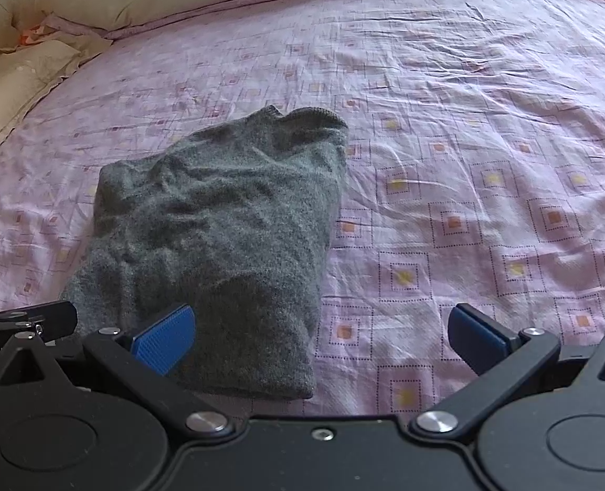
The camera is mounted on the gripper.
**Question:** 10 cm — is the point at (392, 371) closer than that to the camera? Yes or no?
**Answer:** no

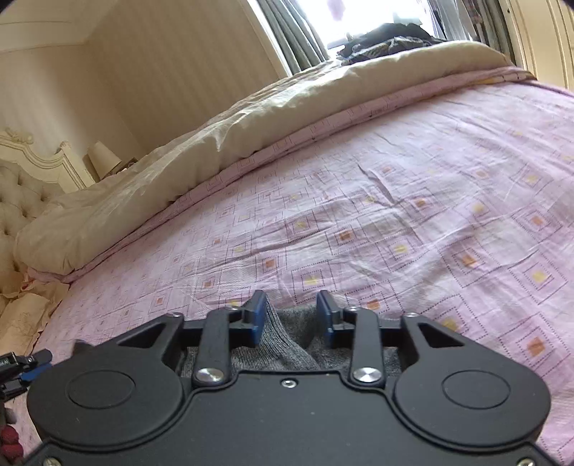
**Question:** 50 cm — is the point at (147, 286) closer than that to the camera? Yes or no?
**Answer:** yes

